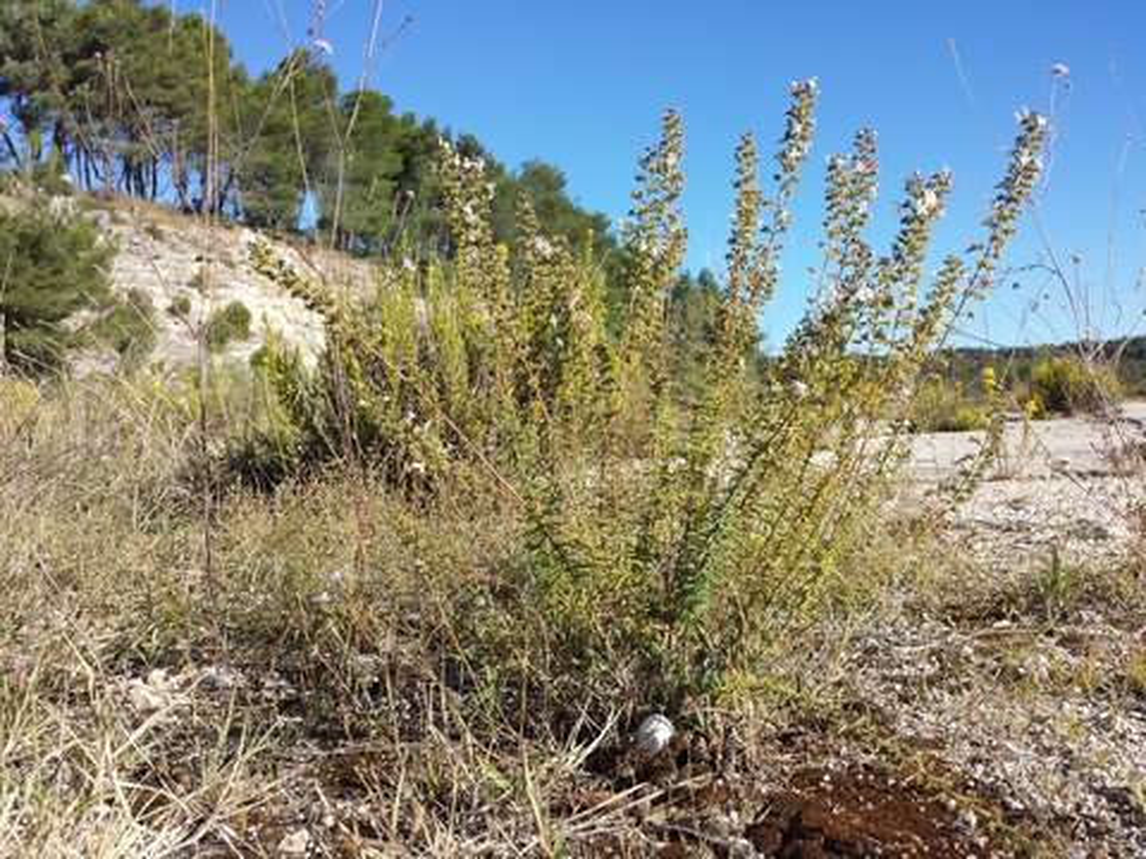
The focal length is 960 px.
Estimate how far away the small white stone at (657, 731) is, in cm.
159.4
